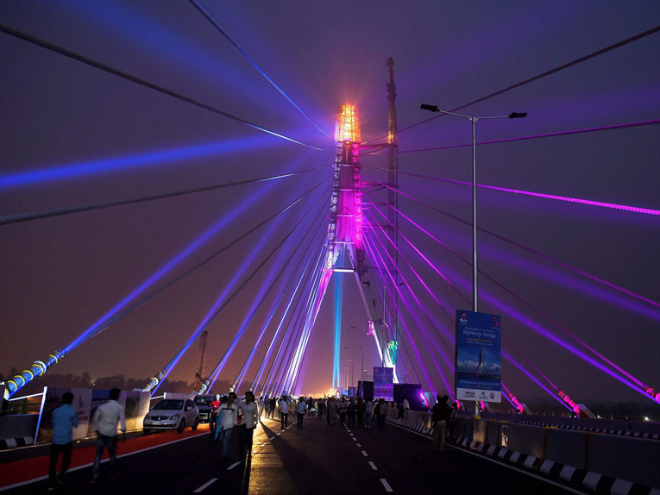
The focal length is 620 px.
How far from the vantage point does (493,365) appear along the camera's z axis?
24230 mm

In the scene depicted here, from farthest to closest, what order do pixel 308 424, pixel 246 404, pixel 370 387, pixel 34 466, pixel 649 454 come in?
pixel 370 387, pixel 308 424, pixel 246 404, pixel 34 466, pixel 649 454

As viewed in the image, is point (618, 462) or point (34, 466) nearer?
point (618, 462)

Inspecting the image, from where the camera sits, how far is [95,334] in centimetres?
2172

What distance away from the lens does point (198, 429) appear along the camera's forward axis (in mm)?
34045

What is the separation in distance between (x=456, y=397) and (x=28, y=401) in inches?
594

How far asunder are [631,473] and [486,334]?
13.3 metres

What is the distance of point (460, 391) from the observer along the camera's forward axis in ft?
76.9

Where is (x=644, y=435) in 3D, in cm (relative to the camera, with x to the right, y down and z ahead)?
(1448, 863, 2828)

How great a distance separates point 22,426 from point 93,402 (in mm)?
4582

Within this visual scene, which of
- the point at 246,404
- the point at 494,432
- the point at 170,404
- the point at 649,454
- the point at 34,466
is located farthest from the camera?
the point at 170,404

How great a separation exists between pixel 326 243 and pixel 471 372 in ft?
96.0

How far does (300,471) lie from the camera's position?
1445cm

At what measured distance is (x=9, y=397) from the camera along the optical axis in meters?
18.6

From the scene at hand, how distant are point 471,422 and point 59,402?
15194mm

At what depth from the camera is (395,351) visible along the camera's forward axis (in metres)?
62.3

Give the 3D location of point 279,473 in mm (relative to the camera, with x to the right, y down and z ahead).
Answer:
(-1112, 5047, 13925)

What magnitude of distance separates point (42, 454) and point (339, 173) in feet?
107

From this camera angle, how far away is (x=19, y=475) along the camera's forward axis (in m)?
12.8

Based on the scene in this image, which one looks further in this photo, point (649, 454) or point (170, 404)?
point (170, 404)

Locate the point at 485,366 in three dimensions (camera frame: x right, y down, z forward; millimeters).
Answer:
(6048, 4615, 24098)

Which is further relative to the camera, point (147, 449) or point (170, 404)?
point (170, 404)

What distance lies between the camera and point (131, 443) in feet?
73.3
